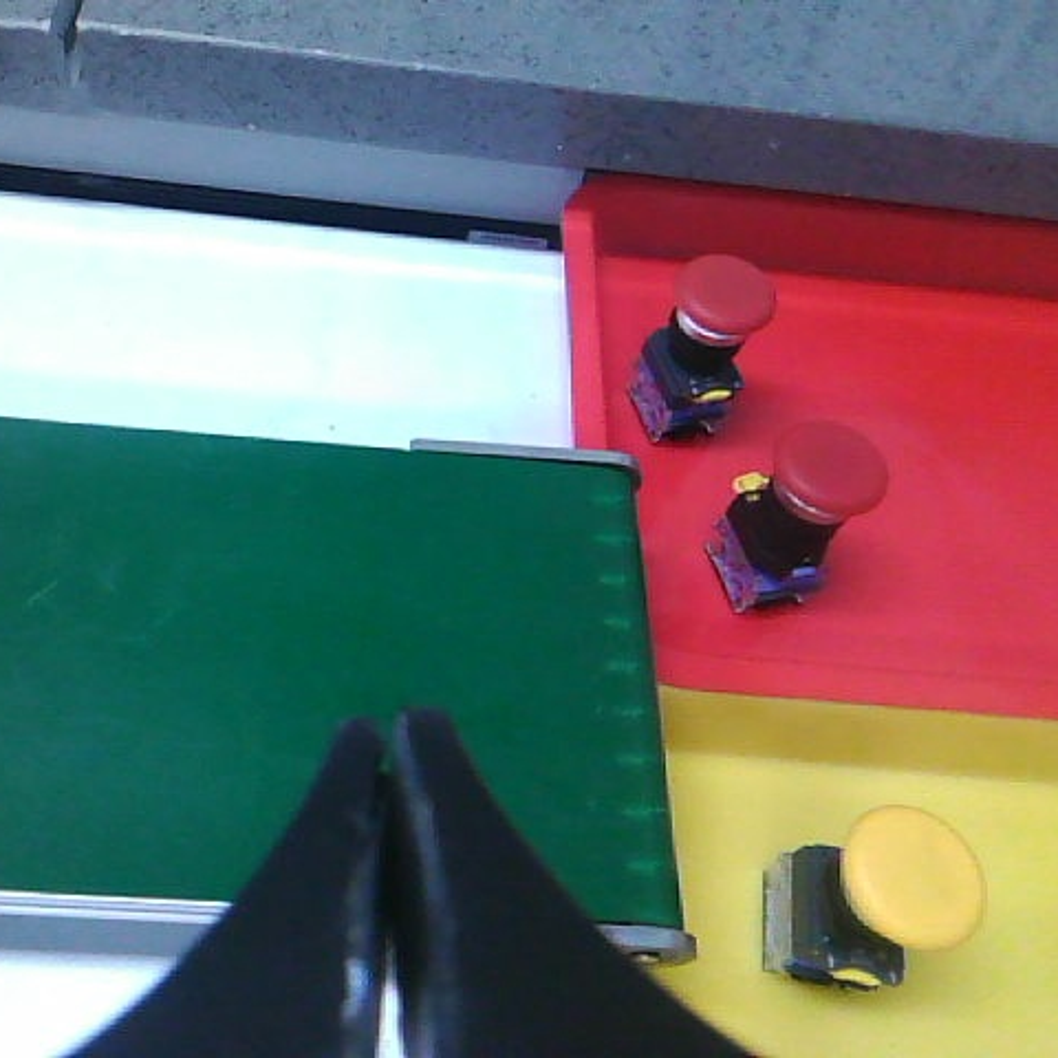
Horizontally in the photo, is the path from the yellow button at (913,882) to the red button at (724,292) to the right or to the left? left
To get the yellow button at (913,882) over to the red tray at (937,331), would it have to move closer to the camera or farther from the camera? farther
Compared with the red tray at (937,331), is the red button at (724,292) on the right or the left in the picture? left
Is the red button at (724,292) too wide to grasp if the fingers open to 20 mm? yes
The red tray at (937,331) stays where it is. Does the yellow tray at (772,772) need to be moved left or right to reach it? right
